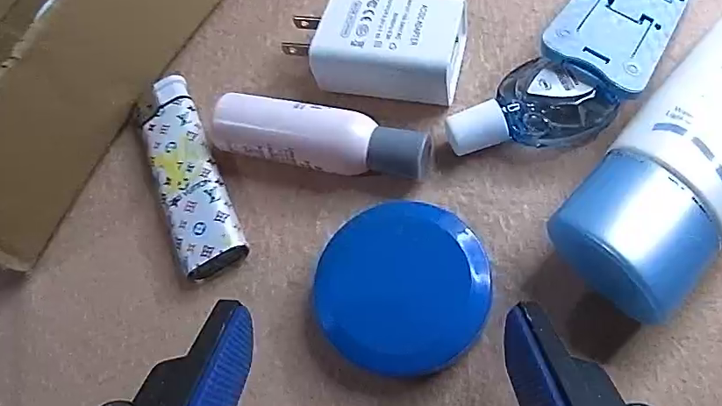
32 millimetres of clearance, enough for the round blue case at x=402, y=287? no
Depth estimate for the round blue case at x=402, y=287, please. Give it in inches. 5.7 inches
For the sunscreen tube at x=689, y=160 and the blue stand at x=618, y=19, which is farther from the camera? the blue stand
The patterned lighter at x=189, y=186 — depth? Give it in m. 0.174 metres
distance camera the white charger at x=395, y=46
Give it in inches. 6.6 inches
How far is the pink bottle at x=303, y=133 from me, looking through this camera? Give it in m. 0.166 metres
